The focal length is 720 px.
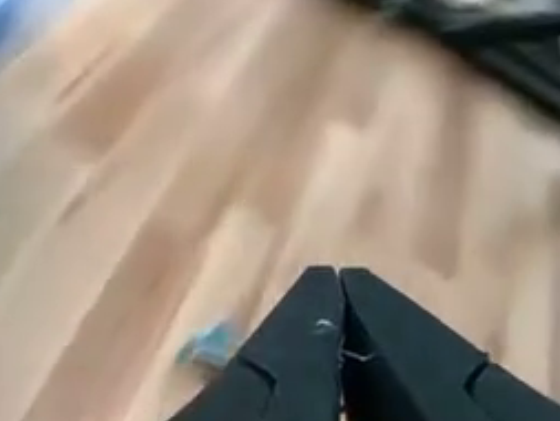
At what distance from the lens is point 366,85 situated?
65.5 centimetres

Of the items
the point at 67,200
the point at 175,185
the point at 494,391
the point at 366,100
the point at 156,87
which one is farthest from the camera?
the point at 366,100

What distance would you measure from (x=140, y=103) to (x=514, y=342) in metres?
0.328

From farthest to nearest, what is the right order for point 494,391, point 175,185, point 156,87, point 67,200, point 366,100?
1. point 366,100
2. point 156,87
3. point 175,185
4. point 67,200
5. point 494,391

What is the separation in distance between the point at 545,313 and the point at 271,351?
54.6 cm

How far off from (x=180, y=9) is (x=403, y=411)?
57.2 centimetres

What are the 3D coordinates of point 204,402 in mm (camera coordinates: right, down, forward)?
(-7, 17, 66)

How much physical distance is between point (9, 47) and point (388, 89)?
339mm

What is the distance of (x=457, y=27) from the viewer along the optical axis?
75.2cm

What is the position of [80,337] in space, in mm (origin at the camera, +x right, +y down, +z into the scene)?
(-108, 69, 390)

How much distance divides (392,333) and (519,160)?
655 millimetres

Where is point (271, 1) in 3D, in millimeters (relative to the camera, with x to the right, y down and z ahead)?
(-9, -198, 670)

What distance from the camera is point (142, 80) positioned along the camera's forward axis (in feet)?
1.737

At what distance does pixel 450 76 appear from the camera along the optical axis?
0.731 m

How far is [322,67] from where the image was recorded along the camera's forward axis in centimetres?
64.2

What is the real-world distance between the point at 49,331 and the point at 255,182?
190 millimetres

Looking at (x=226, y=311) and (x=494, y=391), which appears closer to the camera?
(x=494, y=391)

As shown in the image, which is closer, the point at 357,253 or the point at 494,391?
the point at 494,391

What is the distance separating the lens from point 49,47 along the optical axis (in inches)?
19.98

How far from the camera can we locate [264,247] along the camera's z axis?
48.5 centimetres

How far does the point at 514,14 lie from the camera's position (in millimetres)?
744

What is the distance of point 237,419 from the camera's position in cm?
6.3

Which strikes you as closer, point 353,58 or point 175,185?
point 175,185
